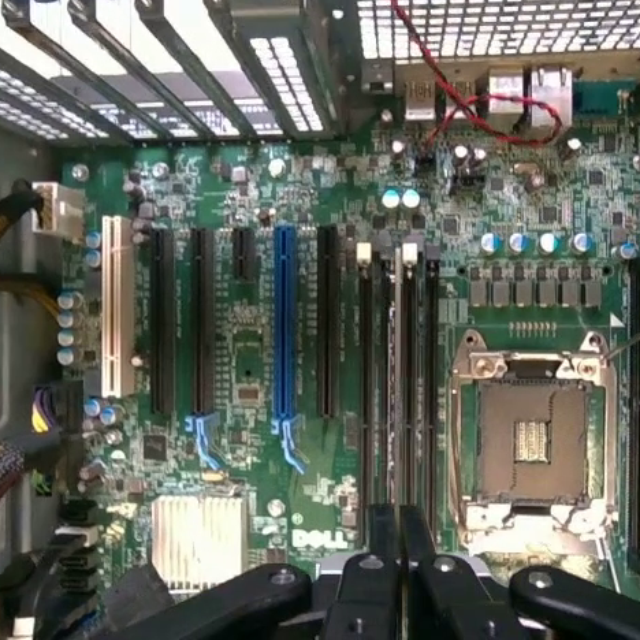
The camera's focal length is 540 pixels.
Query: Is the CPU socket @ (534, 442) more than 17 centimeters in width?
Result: no
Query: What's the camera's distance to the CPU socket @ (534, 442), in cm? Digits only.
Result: 25.1
